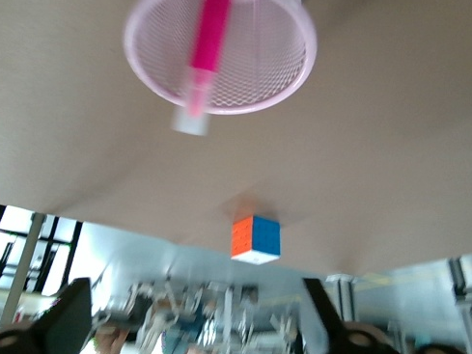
### Calculate the tool-frame translation, excluding approach, that aligns the gripper with the pink marker located at [212, 17].
right: 5 millimeters and up: 126 millimeters

### How should I move, left or right, to get my gripper in line with the colour cube located at [256, 239]?
right

### How far ahead along the tool axis is the colour cube located at [256, 239] from the TCP?
about 409 millimeters

